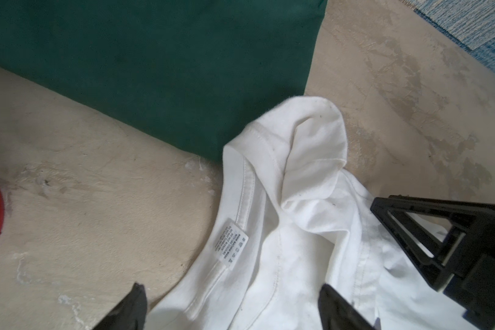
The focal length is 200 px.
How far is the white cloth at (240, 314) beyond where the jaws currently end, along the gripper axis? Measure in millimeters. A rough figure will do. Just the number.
49
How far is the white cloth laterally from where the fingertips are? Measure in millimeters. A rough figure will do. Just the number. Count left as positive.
-8
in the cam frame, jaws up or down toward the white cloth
down
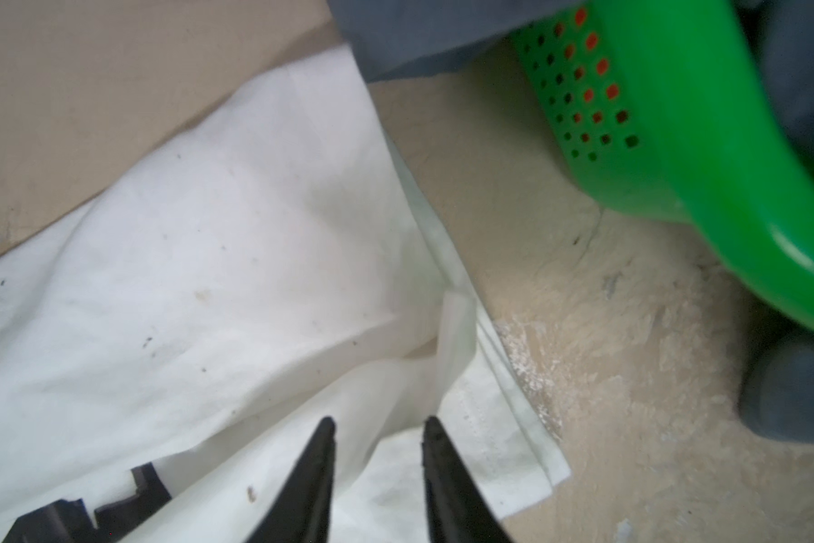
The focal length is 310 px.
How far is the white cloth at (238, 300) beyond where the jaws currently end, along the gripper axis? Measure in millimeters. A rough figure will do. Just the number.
60
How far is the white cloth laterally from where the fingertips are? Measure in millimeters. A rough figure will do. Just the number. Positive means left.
64
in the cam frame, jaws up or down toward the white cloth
up
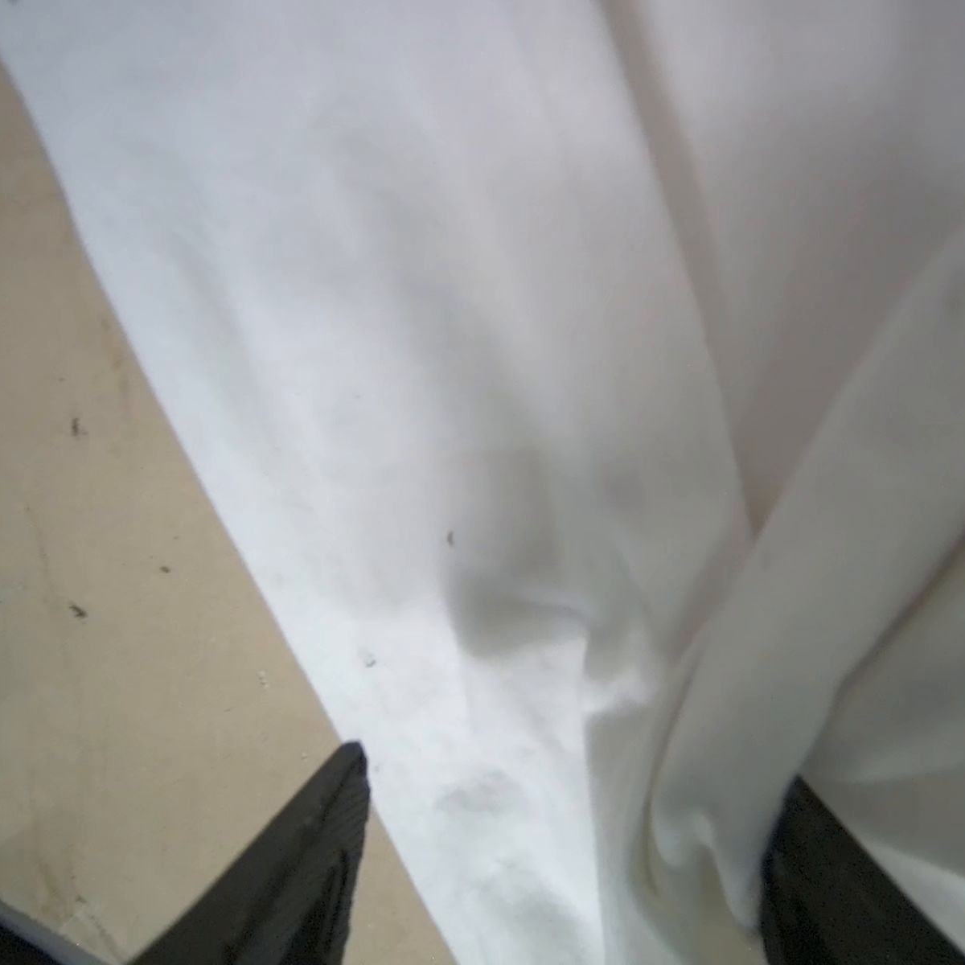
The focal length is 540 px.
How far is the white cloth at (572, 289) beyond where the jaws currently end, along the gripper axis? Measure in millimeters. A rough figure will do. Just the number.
32
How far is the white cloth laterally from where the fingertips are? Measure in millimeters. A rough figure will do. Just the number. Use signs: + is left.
-4
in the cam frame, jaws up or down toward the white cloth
up
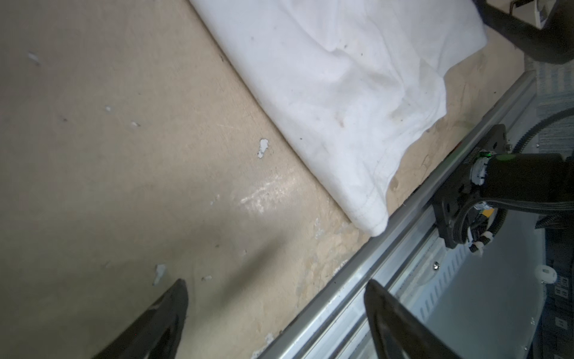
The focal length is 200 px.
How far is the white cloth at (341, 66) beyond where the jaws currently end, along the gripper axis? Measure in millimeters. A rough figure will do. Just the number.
86
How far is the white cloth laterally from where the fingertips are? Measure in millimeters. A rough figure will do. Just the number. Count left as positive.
-45
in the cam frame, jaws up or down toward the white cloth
up
